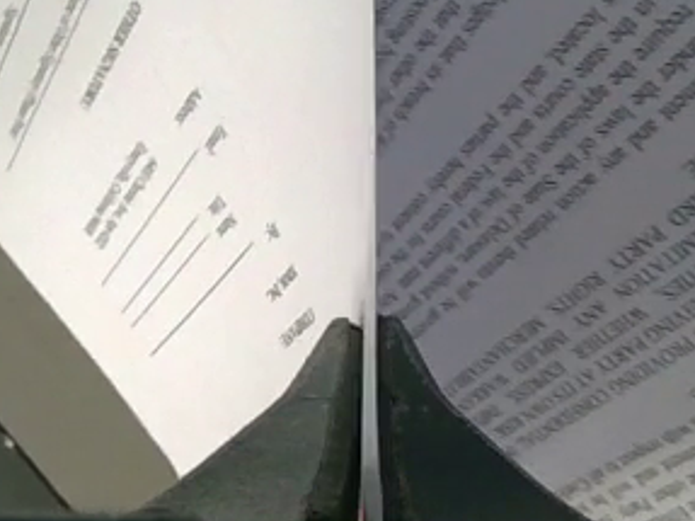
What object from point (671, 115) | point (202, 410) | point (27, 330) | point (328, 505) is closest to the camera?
point (328, 505)

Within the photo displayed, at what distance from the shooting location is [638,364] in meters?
0.163

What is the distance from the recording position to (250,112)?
15.6 centimetres

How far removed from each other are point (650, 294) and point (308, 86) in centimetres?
6.5

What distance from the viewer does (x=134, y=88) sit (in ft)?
0.558

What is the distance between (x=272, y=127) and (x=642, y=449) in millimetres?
88

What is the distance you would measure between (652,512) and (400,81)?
0.094 m

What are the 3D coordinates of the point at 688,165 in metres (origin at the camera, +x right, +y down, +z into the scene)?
(0.050, -0.014, 0.137)

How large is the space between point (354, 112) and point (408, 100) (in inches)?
0.78

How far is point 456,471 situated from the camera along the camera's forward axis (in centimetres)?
8.9

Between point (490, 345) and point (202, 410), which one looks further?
point (202, 410)

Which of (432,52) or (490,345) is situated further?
(490,345)

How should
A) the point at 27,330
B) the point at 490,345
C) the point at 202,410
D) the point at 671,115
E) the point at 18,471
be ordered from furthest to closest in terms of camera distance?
the point at 18,471
the point at 27,330
the point at 202,410
the point at 490,345
the point at 671,115

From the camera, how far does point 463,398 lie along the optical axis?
19.3 centimetres

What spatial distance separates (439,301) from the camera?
0.182m

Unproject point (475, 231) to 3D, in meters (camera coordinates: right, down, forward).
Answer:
(0.023, -0.005, 0.168)

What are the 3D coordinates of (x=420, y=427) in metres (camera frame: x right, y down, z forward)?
(0.008, 0.017, 0.099)

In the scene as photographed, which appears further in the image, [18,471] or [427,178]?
[18,471]

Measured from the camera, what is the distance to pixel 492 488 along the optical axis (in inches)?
3.33

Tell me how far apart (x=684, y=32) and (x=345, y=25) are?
0.048 m

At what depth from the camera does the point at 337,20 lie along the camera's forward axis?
0.449 feet

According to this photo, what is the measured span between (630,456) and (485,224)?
5.2cm

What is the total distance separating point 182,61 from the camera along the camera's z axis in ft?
0.521
